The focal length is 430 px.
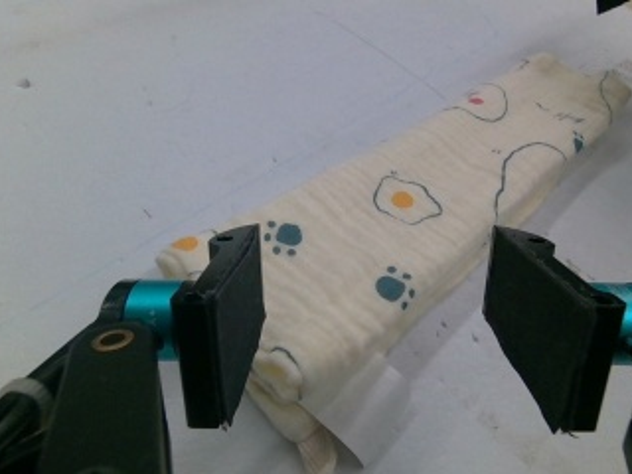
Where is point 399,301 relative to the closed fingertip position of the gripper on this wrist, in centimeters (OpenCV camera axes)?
(1.5, 1.5, 3.8)

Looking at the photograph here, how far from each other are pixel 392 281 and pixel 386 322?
1.6 cm

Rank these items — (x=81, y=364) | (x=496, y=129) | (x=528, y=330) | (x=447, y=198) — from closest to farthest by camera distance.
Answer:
(x=81, y=364) → (x=528, y=330) → (x=447, y=198) → (x=496, y=129)

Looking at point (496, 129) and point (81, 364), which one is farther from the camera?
point (496, 129)

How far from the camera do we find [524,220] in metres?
0.218

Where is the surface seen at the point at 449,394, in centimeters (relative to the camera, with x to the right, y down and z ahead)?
(5.1, 6.0, 16.1)

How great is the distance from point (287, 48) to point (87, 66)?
0.379 ft

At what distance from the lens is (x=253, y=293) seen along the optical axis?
0.300 feet

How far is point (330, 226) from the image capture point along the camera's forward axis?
0.171m

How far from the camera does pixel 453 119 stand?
0.225 m

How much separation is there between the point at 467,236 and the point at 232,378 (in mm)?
128

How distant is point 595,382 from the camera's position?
0.227ft

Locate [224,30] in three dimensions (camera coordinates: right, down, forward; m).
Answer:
(-0.058, -0.131, 0.274)

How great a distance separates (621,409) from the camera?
6.63 inches

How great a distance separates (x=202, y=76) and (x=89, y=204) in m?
0.103

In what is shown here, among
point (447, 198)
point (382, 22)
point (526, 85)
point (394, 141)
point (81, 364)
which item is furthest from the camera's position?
point (382, 22)

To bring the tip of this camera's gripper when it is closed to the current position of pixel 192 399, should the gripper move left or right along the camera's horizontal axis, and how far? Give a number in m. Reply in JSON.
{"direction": "left", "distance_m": 0.035}

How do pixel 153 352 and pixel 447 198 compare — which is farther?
pixel 447 198

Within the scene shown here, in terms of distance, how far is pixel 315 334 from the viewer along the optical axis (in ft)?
0.438

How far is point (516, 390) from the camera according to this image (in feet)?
0.544

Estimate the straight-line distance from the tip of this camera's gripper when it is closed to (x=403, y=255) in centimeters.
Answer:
5.3

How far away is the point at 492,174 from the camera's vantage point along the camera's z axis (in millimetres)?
199

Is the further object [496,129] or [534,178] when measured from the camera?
[496,129]

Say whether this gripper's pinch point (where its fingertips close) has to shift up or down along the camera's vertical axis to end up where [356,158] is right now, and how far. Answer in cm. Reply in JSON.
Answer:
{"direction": "up", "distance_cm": 4.4}

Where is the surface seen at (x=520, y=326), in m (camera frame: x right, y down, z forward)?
(0.042, 0.018, 0.086)

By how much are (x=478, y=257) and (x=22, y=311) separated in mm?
182

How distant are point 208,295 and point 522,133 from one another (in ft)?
0.697
